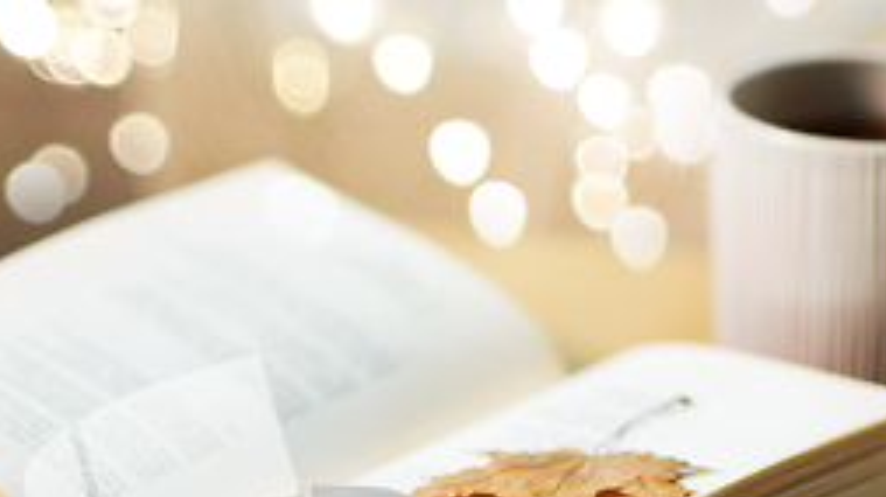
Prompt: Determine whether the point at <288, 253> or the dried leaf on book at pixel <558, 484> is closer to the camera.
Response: dried leaf on book at pixel <558, 484>

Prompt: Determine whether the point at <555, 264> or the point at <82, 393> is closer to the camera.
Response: point at <82, 393>

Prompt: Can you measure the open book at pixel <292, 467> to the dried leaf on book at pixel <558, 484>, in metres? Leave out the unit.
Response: 0.085

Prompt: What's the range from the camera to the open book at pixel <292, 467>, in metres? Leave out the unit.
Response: 0.619

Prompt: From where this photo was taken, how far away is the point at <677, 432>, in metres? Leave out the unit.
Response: 0.596

